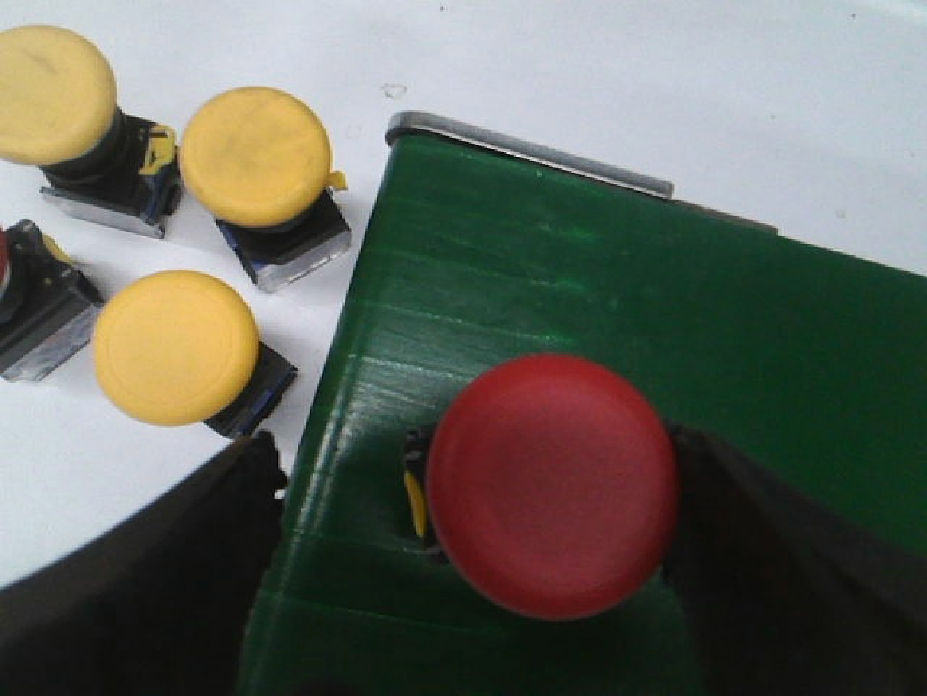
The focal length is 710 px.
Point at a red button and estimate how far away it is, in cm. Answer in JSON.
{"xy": [552, 464], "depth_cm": 10.5}
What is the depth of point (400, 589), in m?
0.171
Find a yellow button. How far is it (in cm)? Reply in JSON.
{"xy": [175, 340], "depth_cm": 17.1}
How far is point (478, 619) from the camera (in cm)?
17.1
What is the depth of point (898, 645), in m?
0.065
